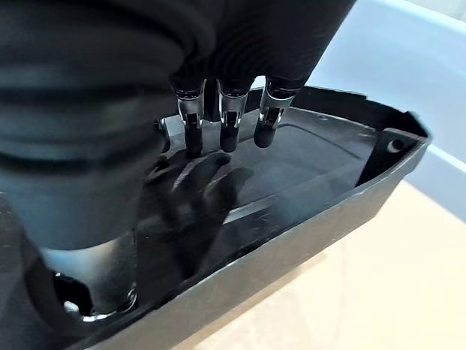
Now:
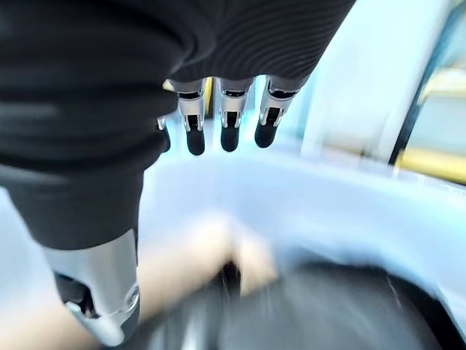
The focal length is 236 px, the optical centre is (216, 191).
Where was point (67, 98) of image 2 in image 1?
on the gripper
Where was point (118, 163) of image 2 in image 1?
on the gripper
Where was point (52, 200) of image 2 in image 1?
on the gripper
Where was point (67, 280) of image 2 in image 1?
on the gripper
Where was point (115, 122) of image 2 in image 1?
on the gripper
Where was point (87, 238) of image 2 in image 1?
on the gripper
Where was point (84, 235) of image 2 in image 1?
on the gripper
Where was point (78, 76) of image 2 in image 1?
on the gripper
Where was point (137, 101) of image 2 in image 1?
on the gripper
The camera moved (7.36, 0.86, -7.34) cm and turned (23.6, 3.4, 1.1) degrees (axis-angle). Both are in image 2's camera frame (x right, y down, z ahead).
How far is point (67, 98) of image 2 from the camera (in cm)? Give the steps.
In image 1: it moves with the camera, so can't triangulate
Estimated depth ≈ 4.9 cm
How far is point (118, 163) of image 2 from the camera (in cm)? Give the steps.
In image 1: it moves with the camera, so can't triangulate
Estimated depth ≈ 6.1 cm
